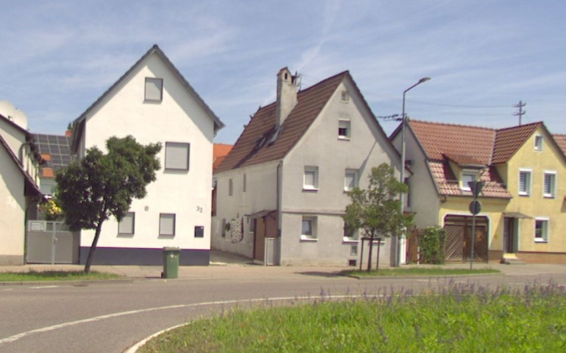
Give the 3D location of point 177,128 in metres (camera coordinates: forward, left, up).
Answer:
(25.19, 4.48, 2.00)

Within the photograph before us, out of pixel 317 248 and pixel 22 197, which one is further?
pixel 317 248

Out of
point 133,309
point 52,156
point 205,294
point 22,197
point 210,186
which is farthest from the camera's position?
point 52,156

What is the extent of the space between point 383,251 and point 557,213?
41.4ft

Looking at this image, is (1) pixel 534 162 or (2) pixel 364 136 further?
(1) pixel 534 162

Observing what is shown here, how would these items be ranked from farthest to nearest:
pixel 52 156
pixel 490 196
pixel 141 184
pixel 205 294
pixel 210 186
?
pixel 52 156
pixel 490 196
pixel 210 186
pixel 141 184
pixel 205 294

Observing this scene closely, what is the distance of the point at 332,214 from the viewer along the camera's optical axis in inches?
1101

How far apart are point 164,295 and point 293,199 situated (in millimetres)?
12793

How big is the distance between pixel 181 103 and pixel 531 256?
21.4 metres

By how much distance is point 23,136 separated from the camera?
78.2ft

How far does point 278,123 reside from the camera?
104 feet

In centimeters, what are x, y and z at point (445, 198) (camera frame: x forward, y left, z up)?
(3253, -806, -114)

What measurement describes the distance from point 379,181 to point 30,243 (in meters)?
14.0

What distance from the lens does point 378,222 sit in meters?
22.5

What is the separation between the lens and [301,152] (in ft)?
90.7

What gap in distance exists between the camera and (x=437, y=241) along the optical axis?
1249 inches

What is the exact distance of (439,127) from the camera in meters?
36.0

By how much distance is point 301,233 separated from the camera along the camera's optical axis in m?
27.4

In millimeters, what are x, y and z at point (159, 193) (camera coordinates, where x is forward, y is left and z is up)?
(24740, 5181, -691)

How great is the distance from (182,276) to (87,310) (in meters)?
10.2

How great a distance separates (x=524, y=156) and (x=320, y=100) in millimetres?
13034

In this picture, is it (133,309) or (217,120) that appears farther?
(217,120)

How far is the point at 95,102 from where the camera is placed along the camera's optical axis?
23.6 metres
